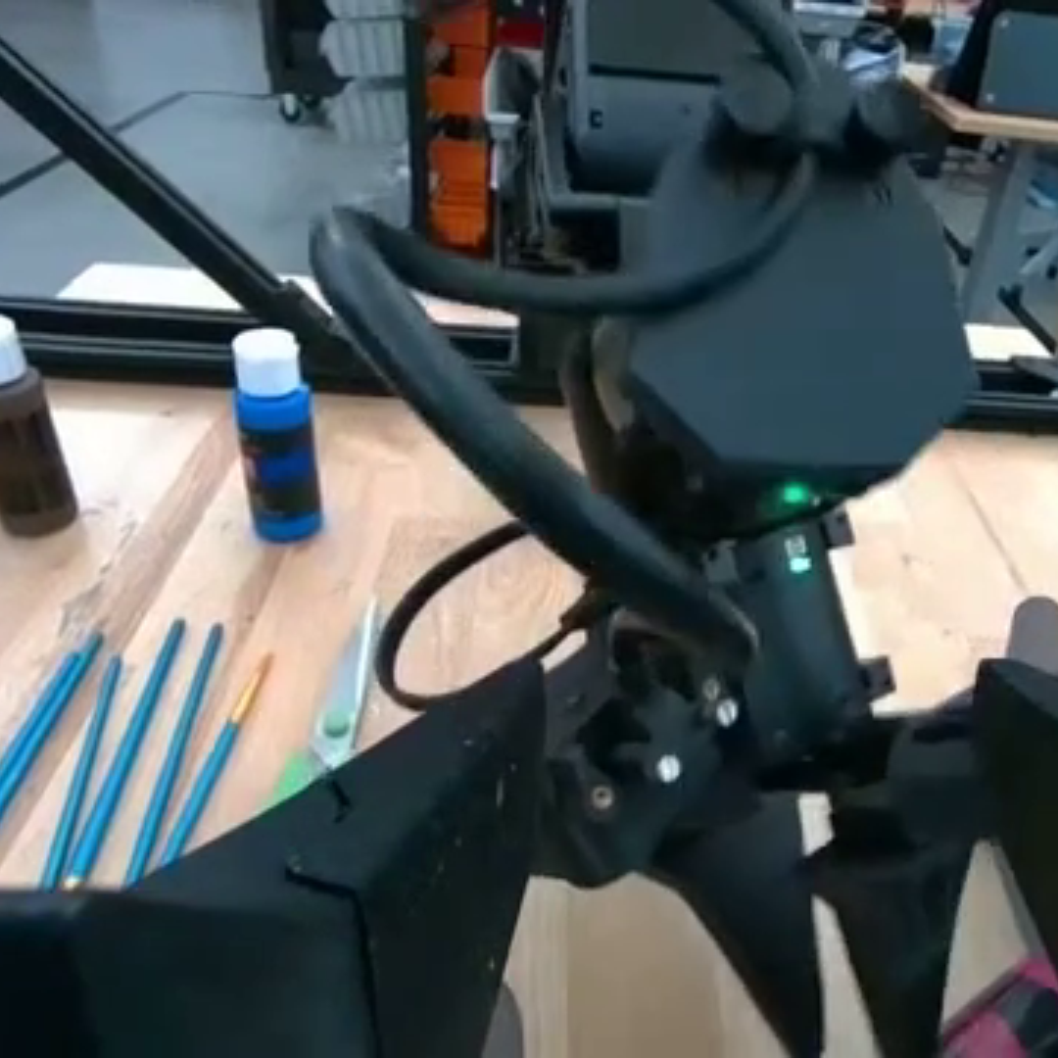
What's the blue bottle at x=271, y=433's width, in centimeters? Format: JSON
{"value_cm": 3.2}

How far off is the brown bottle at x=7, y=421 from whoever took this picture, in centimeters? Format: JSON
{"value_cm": 41.1}

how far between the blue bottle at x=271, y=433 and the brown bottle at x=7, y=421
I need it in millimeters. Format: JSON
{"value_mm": 112}

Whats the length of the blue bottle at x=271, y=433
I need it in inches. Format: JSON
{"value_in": 4.0}

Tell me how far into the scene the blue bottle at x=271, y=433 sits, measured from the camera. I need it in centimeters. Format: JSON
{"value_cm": 42.5}

